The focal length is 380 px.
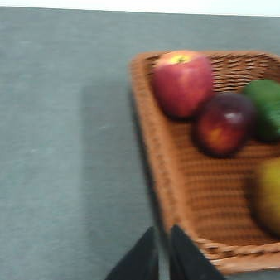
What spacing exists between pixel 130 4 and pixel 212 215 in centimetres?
50.6

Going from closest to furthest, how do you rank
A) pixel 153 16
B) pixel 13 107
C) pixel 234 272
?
1. pixel 234 272
2. pixel 13 107
3. pixel 153 16

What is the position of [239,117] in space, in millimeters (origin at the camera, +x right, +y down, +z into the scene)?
(95, -21, 351)

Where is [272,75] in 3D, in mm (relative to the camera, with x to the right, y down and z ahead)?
(163, -79, 454)

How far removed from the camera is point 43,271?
0.285m

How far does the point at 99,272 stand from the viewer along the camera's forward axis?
286mm

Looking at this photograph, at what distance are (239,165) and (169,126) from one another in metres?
0.090

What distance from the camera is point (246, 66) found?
46.5 cm

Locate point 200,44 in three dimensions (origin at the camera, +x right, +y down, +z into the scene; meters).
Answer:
(0.102, -0.160, 0.626)

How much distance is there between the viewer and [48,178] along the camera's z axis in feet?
1.189

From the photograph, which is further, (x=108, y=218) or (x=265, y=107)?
(x=265, y=107)

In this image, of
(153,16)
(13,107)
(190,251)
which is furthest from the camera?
(153,16)

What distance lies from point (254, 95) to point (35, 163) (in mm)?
235

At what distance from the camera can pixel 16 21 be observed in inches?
25.42

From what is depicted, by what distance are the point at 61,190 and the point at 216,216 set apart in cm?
14.2

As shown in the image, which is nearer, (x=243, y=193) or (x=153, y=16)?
(x=243, y=193)

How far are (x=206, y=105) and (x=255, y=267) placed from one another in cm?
18.3

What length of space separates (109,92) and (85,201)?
18.9 cm

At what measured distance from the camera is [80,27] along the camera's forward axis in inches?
25.52

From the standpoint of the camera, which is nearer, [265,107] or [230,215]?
[230,215]

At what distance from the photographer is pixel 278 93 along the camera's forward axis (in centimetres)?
38.6

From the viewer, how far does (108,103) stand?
469 millimetres

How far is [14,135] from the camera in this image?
16.18 inches
